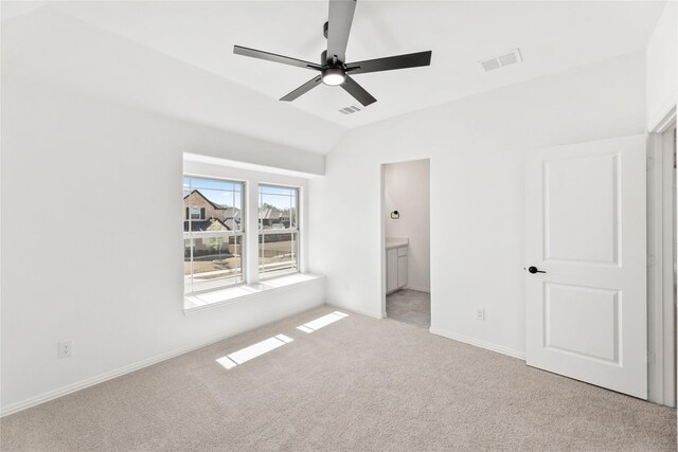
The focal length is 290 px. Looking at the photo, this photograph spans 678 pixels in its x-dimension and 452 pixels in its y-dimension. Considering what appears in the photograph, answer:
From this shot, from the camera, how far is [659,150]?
2.23 metres

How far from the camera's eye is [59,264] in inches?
92.8

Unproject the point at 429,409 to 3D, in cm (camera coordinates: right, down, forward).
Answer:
(67, 135, 216)

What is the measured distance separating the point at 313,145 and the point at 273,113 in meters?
0.99

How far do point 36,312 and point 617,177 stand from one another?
4.67 m

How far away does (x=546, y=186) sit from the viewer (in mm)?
2643

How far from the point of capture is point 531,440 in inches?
72.4

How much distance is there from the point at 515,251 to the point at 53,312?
13.5ft

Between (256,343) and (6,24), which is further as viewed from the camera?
(256,343)

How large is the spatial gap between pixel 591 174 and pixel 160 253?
3.99 m

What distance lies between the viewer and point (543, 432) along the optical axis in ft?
6.28

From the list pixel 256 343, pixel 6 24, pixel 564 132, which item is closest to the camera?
pixel 6 24

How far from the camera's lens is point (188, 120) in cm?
311

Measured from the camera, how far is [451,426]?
1981 millimetres

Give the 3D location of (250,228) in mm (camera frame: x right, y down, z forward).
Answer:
(-1273, 30, 4215)

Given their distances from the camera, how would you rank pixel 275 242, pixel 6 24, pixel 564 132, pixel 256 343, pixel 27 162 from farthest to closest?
pixel 275 242 > pixel 256 343 > pixel 564 132 > pixel 27 162 > pixel 6 24

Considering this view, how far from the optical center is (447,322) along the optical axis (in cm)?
345

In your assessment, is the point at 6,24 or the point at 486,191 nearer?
the point at 6,24

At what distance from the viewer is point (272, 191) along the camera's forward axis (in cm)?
464

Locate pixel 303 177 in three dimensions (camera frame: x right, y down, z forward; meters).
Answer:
(-0.59, -0.81, 4.88)

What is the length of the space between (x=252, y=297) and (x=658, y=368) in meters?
3.82

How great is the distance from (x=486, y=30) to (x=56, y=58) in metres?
3.10

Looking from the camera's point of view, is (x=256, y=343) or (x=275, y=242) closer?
(x=256, y=343)
